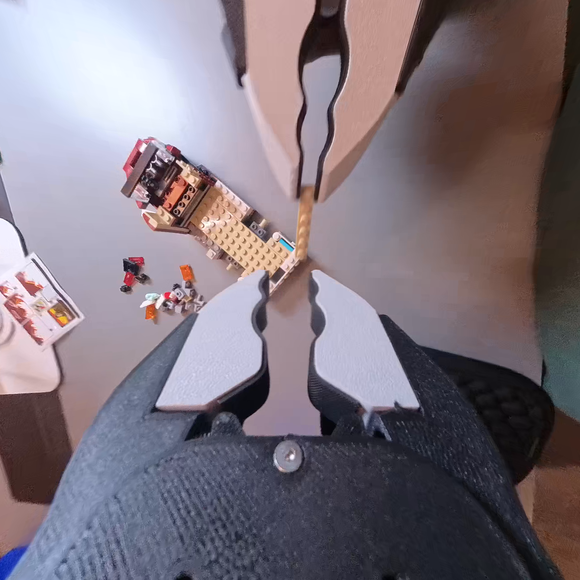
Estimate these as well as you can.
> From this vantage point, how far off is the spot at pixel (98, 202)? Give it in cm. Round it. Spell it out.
Twenty-seven centimetres.
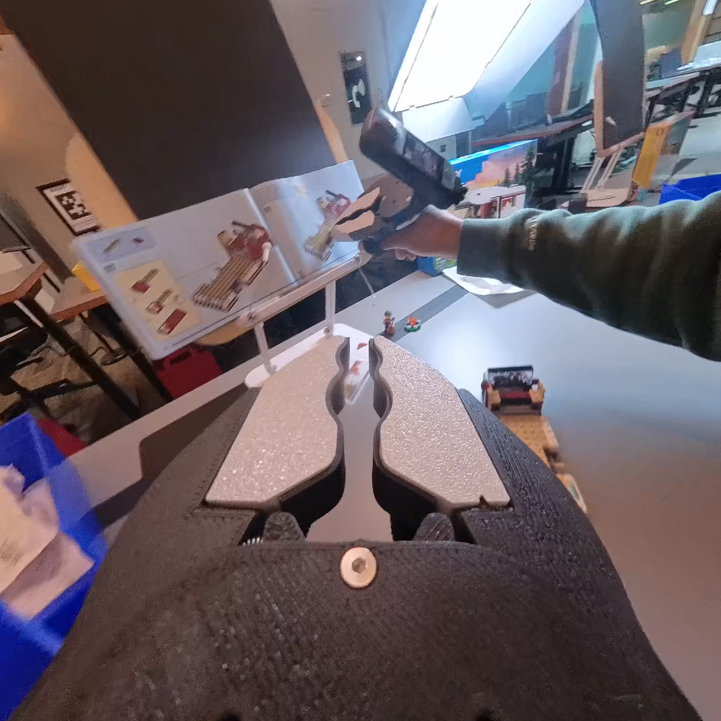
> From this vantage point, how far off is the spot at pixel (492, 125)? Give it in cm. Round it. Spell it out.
Two hundred ninety-eight centimetres.
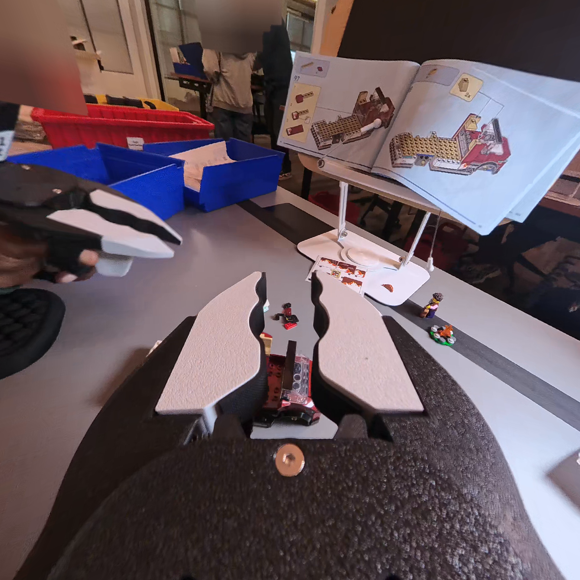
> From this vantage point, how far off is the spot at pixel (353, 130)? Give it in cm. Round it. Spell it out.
Thirty-five centimetres.
